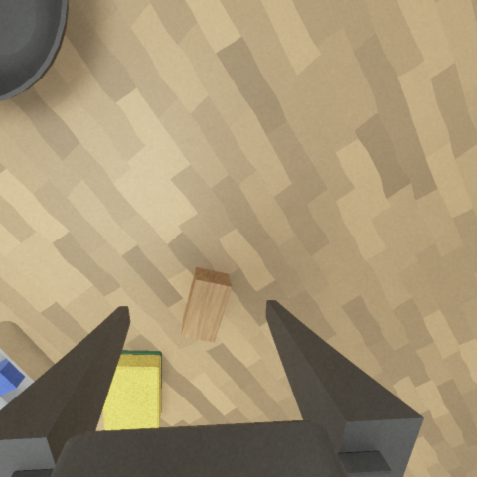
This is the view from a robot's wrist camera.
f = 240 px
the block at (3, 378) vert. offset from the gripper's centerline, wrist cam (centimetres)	down 13.8
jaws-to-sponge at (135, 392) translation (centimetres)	left 7.5 / down 16.8 / forward 8.3
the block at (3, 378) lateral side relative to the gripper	left
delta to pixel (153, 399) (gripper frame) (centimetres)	left 5.5 / down 18.2 / forward 8.3
